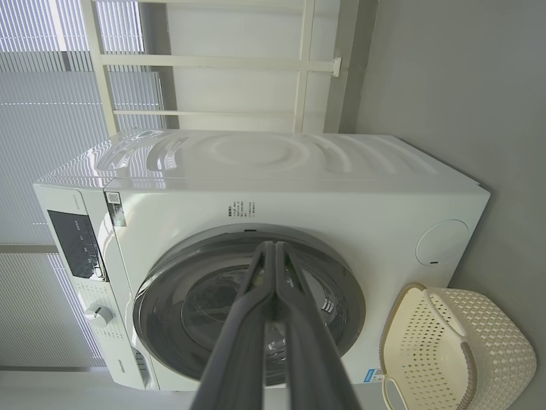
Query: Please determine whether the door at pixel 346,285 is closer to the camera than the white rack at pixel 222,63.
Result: Yes.
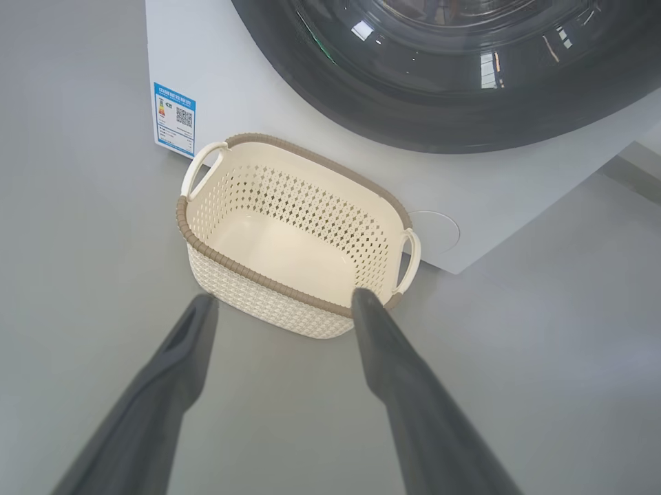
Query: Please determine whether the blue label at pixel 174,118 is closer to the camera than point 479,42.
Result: No.
